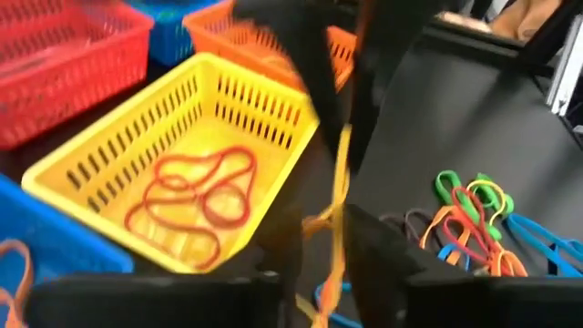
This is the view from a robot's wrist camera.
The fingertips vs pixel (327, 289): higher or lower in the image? Higher.
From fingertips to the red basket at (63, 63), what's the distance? 21.4 cm.
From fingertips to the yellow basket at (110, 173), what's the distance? 15.3 cm.
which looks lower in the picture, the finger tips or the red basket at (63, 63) The finger tips.
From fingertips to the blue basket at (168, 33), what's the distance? 24.8 cm.
